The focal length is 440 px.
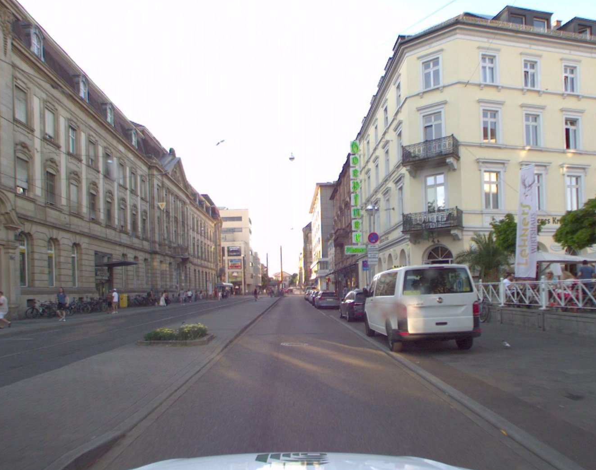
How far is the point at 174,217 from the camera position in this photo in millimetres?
62238

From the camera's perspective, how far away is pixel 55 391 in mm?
5977

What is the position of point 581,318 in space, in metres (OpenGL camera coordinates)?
(7.03, -2.09, -10.86)

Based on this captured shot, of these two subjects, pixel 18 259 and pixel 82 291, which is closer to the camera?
pixel 18 259

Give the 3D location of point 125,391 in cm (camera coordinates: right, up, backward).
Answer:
(-251, -225, -605)

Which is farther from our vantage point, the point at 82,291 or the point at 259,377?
the point at 82,291

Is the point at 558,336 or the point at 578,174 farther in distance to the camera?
the point at 578,174

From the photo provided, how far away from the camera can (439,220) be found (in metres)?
24.3

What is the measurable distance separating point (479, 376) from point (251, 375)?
371 cm

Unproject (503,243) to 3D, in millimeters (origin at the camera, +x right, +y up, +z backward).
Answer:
(7472, -360, -16180)

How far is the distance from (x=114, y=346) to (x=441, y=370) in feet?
25.6

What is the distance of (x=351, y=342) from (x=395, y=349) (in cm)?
175

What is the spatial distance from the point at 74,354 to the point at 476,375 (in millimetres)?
7856

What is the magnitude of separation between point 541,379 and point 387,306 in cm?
428

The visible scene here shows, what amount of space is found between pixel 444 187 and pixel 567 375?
19.8 meters

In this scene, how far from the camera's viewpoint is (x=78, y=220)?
1376 inches

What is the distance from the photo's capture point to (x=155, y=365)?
8.15m

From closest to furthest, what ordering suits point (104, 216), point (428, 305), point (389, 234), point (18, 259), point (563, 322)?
point (428, 305) → point (563, 322) → point (18, 259) → point (389, 234) → point (104, 216)

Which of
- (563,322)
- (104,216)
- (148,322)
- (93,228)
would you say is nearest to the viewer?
(563,322)

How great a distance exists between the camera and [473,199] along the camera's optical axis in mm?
24797

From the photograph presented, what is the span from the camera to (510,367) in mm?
7329

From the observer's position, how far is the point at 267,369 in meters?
7.73

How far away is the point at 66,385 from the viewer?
6333mm
